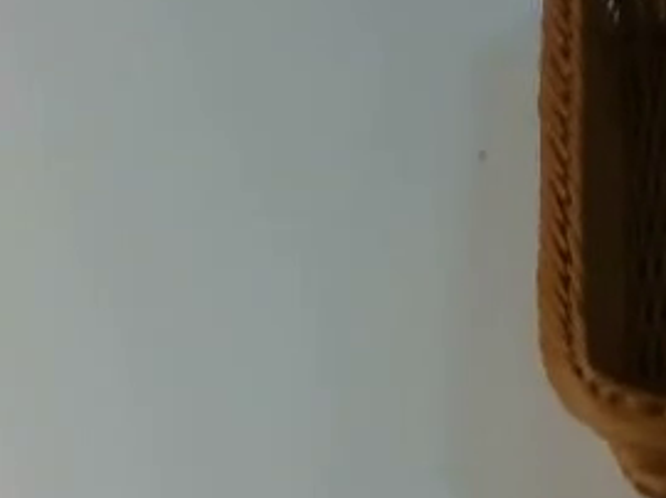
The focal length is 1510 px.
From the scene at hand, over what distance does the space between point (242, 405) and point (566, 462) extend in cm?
11.7

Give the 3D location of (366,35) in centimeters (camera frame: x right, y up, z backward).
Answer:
(1.5, 9.8, -70.7)

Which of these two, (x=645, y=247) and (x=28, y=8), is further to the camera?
(x=28, y=8)

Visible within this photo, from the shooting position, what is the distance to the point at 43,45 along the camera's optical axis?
72.4 cm

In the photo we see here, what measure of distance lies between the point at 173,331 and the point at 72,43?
0.206m

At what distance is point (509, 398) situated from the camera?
0.536m

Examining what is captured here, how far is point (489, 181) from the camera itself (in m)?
0.622

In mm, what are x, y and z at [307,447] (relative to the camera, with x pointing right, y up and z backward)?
(-9, -70, -528)

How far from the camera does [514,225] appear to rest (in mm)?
603

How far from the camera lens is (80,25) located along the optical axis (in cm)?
73.4

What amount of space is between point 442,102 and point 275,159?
78 millimetres

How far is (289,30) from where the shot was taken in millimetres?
716

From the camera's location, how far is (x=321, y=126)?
2.167 ft

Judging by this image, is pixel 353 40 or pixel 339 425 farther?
pixel 353 40

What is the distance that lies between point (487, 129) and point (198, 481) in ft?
0.705

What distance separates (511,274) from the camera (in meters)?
0.582

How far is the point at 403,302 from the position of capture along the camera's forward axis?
57.6cm

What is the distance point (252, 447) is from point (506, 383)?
0.307 feet

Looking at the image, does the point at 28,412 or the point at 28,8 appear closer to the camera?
the point at 28,412

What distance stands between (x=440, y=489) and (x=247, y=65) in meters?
0.262

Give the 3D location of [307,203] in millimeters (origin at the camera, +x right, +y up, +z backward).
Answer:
(-11, 19, -623)
